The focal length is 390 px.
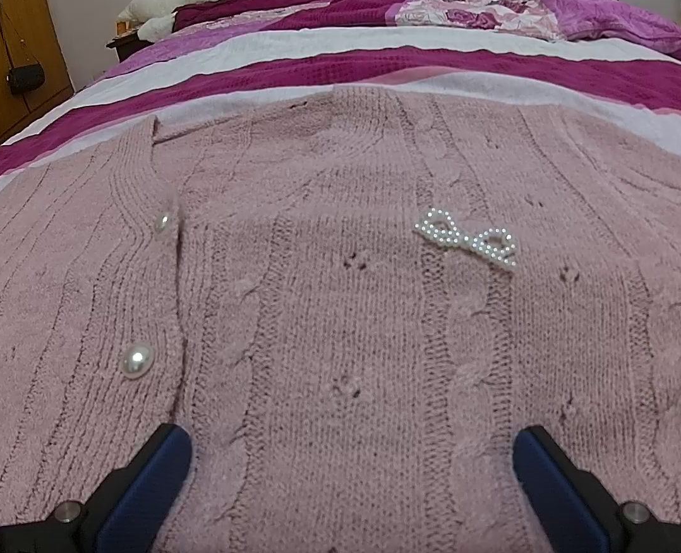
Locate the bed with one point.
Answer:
(431,50)

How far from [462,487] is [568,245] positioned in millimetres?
103

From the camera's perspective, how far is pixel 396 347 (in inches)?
4.61

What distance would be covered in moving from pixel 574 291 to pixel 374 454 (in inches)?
3.51

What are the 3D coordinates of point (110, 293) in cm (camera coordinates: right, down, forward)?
(-9.8, 0.5, 14.4)

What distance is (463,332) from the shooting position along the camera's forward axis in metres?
0.119

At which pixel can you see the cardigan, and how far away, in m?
(367,329), 0.121 m

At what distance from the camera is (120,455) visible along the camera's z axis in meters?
0.097

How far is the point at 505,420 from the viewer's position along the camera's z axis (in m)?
0.099

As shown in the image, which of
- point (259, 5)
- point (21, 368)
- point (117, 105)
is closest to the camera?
point (21, 368)

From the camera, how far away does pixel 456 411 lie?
0.102 metres

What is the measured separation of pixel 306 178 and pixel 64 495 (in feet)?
0.532

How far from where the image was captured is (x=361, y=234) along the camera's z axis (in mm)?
145

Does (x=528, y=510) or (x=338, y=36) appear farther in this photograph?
(x=338, y=36)

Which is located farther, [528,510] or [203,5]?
[203,5]

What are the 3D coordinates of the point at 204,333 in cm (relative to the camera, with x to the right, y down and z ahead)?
(-4.7, 1.9, 12.6)

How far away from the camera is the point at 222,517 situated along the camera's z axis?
84mm

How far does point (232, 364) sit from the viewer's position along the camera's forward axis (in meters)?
0.117

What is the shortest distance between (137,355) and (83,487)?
5.1 centimetres
